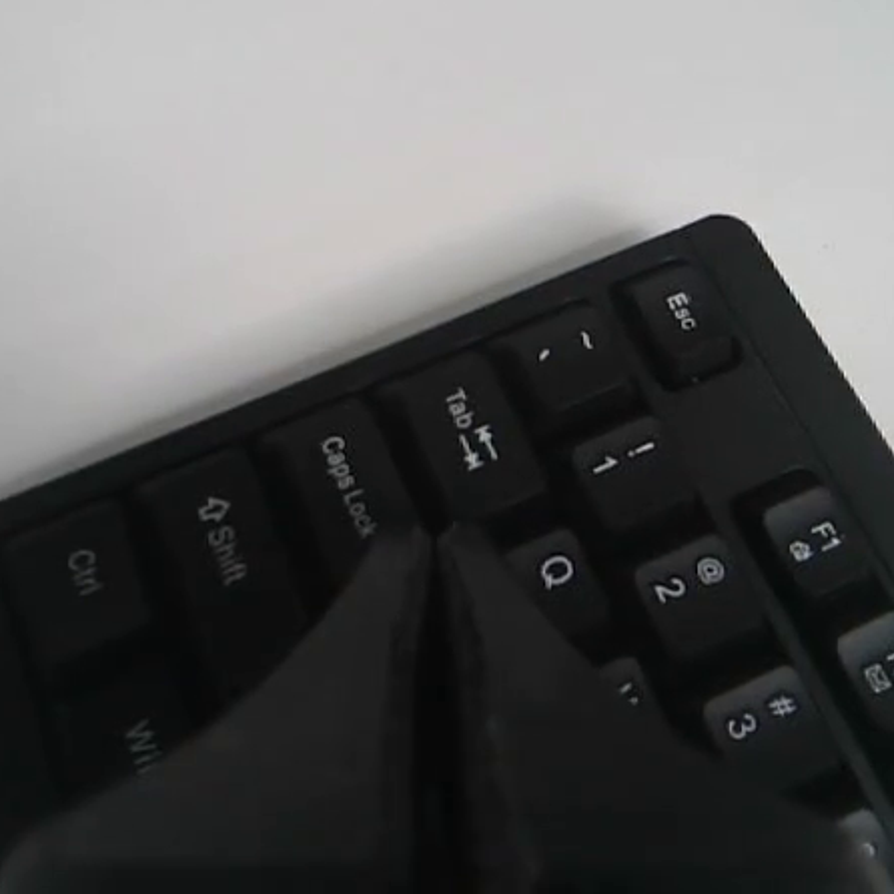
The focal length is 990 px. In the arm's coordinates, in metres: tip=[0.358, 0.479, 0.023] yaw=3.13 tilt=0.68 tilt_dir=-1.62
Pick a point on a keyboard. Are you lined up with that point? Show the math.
Keyboard: at (646, 423)
Spot straight below the gripper: (418, 660)
Offset right in the picture ≈ 0.032 m
Offset up in the picture ≈ 0.033 m
Picture right, in the arm's axes = (cos(yaw), sin(yaw)) = (cos(3.13), sin(3.13)) = (-1.000, 0.012)
Picture up, in the arm's axes = (-sin(yaw), cos(yaw)) = (-0.012, -1.000)
Move = offset right × picture right + offset up × picture up = 0.032 × (-1.000, 0.012) + 0.033 × (-0.012, -1.000) = (-0.032, -0.033) m
New position = tip + move = (0.358, 0.479) + (-0.032, -0.033) = (0.326, 0.446) m
Distance to move = √((-0.032)² + (-0.033)²) = 0.046 m
Lined up (within 0.02 m)? 0.046 ≥ 0.02, so no
